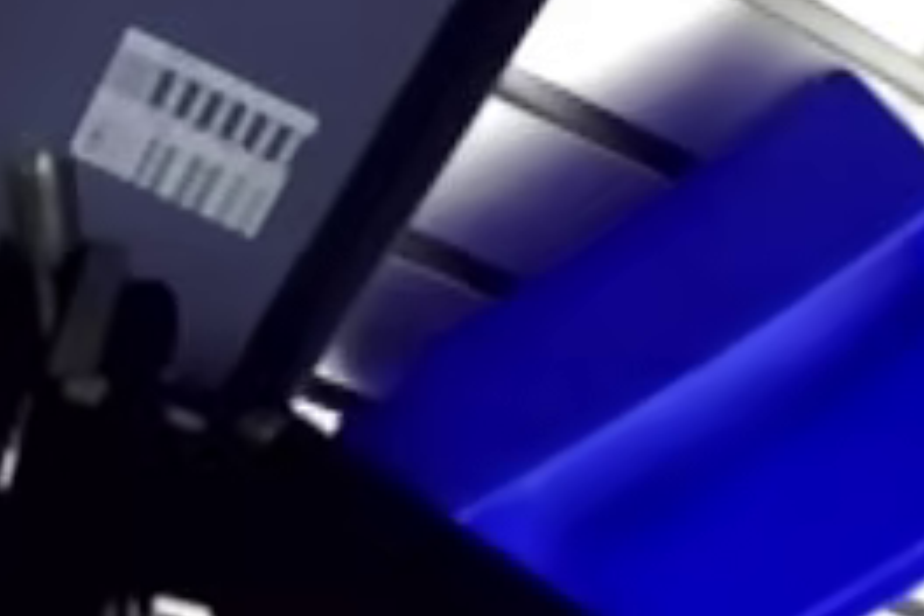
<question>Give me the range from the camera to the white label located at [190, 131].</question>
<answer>Depth: 321 millimetres.</answer>
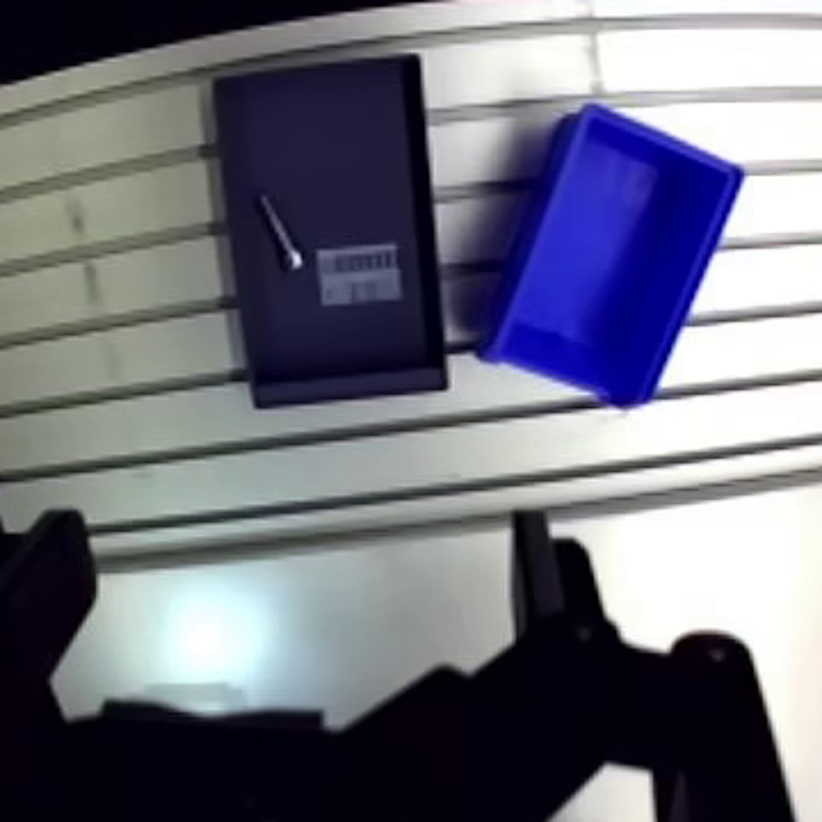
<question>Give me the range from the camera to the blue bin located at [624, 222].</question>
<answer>Depth: 548 millimetres.</answer>
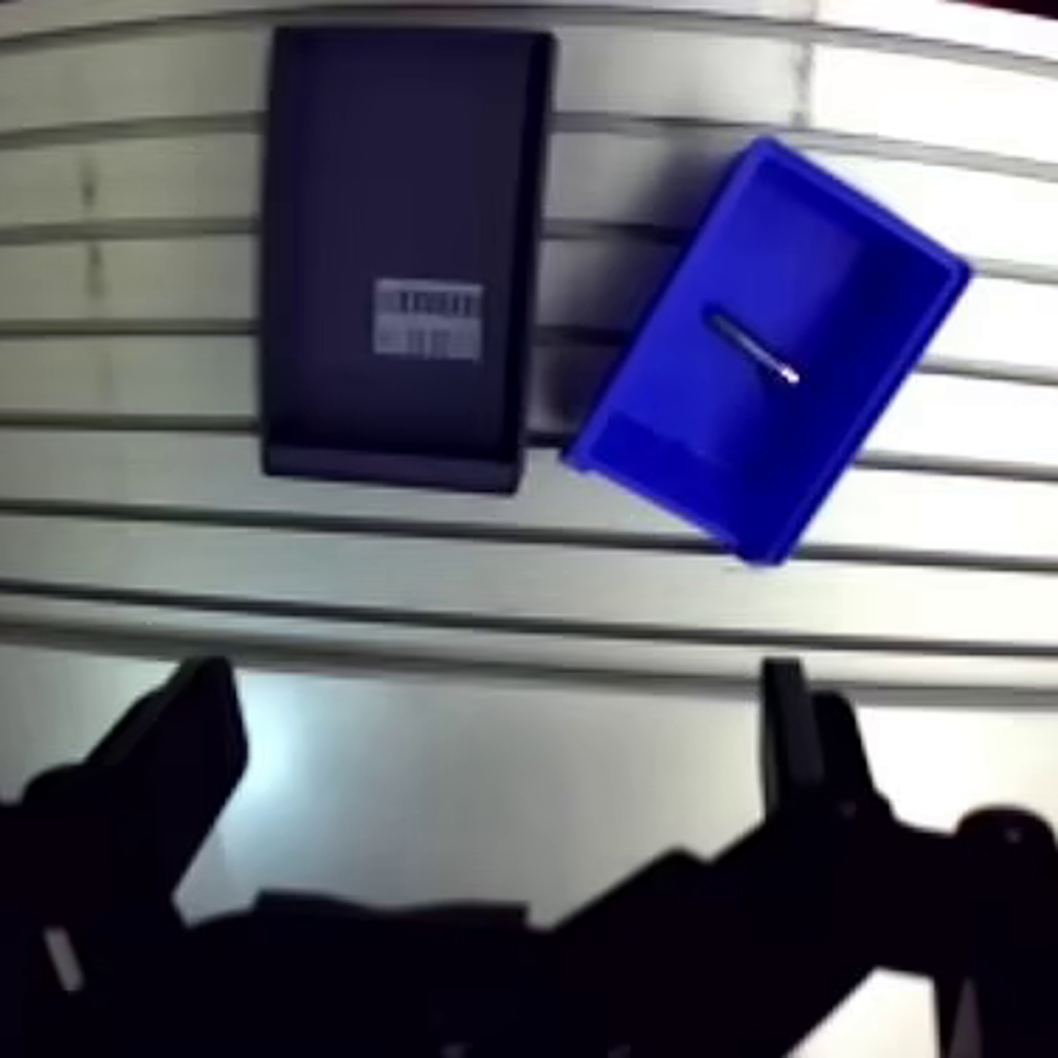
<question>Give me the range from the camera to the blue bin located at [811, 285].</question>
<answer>Depth: 484 millimetres.</answer>
